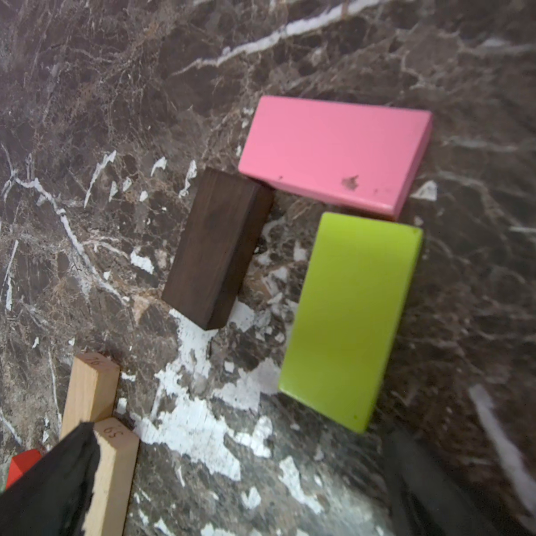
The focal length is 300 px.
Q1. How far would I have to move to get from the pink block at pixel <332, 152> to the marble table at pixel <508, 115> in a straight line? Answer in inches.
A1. 2.0 inches.

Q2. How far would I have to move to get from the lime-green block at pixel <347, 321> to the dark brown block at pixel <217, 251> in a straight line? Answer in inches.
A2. 2.2 inches.

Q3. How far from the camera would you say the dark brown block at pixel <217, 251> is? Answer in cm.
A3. 12.3 centimeters.

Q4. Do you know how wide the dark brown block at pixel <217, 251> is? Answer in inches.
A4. 1.3 inches.

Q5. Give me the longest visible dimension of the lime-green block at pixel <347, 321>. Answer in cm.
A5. 6.0 centimeters.

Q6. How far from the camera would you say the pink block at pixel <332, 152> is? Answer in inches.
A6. 4.0 inches.

